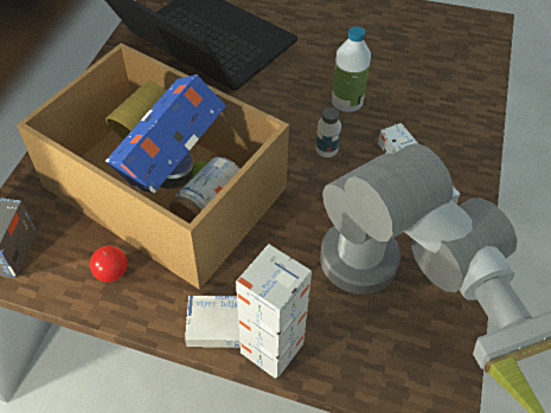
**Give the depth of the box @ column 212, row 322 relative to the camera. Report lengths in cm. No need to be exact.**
Approximately 99 cm.

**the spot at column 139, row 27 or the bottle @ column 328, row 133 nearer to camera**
The bottle @ column 328, row 133.

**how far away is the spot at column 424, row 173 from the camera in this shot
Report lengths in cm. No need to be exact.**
Approximately 84 cm.

